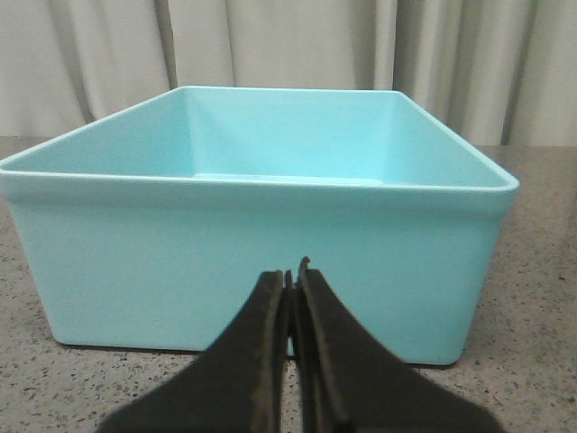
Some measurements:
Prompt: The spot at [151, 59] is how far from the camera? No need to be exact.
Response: 0.64 metres

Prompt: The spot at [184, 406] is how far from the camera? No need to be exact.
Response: 0.06 metres

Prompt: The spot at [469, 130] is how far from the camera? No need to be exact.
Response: 0.70 metres

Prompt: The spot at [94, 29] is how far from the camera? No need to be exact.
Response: 0.64 metres

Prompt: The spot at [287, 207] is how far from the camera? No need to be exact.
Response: 0.19 metres

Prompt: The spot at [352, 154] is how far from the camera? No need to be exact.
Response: 0.50 metres

